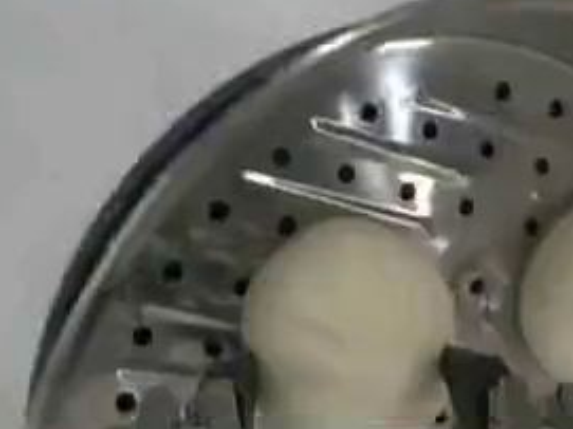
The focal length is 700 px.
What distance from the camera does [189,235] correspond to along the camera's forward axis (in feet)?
0.767

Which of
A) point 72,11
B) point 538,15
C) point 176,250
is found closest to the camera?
point 538,15

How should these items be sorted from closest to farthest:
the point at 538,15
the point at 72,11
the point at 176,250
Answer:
the point at 538,15 → the point at 176,250 → the point at 72,11

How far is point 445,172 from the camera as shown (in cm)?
25.6

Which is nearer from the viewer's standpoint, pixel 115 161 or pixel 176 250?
pixel 176 250

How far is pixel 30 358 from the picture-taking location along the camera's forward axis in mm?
370

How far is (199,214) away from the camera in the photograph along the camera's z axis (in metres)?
0.234

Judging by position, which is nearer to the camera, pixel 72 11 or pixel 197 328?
pixel 197 328

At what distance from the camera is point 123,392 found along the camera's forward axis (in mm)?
235

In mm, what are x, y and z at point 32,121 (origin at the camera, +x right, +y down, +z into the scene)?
(-129, -47, 364)

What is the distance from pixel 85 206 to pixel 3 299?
6.2 centimetres

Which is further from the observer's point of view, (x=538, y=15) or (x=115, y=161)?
(x=115, y=161)

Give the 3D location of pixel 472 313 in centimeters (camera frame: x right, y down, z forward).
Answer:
(7.2, 3.8, 26.5)

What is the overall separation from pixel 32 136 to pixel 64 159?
0.019 meters

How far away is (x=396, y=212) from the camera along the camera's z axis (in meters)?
0.253

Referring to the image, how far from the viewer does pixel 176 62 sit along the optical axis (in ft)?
1.246

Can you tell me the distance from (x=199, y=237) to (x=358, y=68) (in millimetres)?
79

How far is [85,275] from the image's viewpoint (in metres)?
0.205

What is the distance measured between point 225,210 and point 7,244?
176 millimetres

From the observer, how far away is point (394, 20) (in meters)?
0.167

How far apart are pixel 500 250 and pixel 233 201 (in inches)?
4.14

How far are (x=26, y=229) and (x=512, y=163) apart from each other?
0.244 meters

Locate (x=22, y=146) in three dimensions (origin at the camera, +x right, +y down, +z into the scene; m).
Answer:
(-0.134, -0.034, 0.363)
